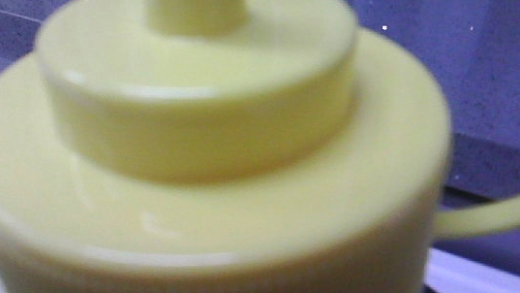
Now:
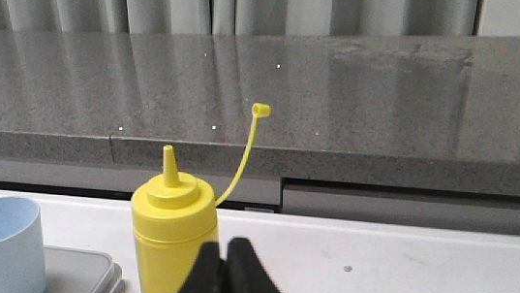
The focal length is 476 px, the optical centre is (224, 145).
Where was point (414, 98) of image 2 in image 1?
out of view
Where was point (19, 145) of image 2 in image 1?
[2, 31]
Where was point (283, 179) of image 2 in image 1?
hidden
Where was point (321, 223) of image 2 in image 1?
[493, 289]
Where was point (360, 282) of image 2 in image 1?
out of view
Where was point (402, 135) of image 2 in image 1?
out of view
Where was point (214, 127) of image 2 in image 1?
hidden
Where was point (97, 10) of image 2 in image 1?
out of view
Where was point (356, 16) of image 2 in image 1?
out of view
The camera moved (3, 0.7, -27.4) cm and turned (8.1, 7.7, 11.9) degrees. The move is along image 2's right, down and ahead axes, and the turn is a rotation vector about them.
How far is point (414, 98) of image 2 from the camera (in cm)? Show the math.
In image 1: out of view, so can't triangulate
Depth by eye ≈ 70.8 cm
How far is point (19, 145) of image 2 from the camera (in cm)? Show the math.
In image 1: (2, 31)
Lens distortion: small
With the camera's turn undone = (2, 31) rotated by (-8.1, -7.7, -11.9) degrees = (-90, 151)
Parallax in x = -90 - 19 = -109 px
Pixels from centre = -90 - 224 = -314 px
Depth = (focal length · move right - pixels from centre · move ahead) / parallax = (476 · 3 - (-314) · (-27.4)) / (-109) = (1428 - 8603.6) / (-109) = -7175.6 / (-109) = 65.8 cm
